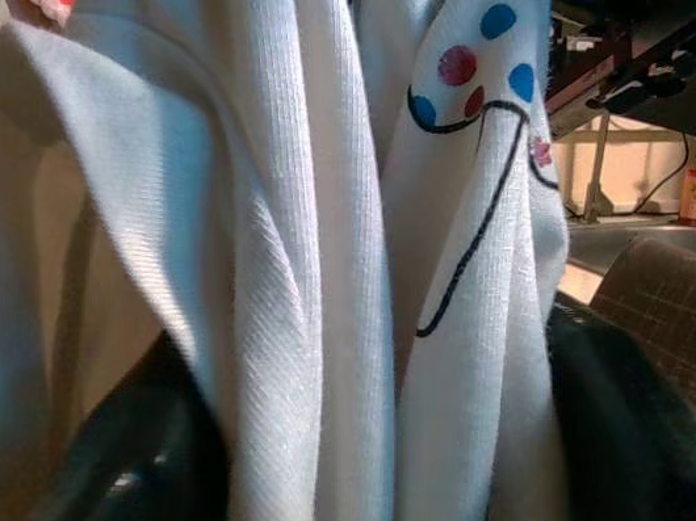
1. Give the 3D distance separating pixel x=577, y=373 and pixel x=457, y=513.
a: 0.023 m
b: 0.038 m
a
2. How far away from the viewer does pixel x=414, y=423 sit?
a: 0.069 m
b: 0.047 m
a
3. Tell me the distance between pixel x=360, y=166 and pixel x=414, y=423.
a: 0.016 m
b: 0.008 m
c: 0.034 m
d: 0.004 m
c
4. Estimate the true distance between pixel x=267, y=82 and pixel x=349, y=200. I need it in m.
0.019 m
